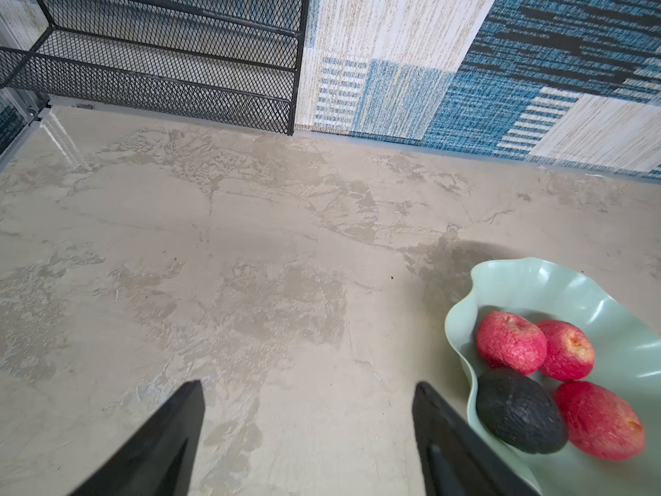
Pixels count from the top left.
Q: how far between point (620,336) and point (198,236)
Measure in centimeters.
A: 46.1
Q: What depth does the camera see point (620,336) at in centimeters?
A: 31.4
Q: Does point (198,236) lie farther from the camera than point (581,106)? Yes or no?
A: No
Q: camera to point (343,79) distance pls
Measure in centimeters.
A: 41.5
